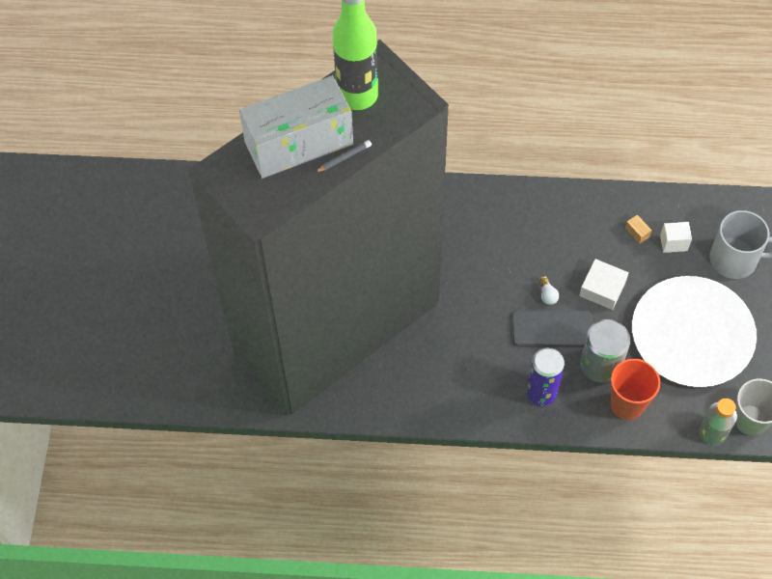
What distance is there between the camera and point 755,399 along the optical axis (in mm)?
2427

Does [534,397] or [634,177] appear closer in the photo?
[534,397]

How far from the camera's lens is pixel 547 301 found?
252.5cm

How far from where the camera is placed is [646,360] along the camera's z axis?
8.089ft

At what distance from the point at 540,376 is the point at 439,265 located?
0.27 m

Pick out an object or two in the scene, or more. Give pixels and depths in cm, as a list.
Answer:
- pen (344, 155): 196.3 cm
- block (675, 236): 255.5 cm

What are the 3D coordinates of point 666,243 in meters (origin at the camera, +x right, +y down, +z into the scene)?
(0.513, -0.084, 2.563)

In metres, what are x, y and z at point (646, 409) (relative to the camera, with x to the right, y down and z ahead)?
(0.455, 0.210, 2.447)

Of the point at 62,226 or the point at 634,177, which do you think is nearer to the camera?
the point at 62,226

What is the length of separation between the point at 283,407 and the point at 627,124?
5.596 ft

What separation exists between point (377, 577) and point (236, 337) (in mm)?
629

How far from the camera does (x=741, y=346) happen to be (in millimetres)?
2486

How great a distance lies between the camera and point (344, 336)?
2.36 meters

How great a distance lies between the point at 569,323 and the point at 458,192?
0.34 m

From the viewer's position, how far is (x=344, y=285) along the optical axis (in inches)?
86.94

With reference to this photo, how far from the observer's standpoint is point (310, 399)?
96.79 inches

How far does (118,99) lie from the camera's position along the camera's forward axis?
3830mm

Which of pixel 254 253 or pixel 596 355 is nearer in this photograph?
pixel 254 253
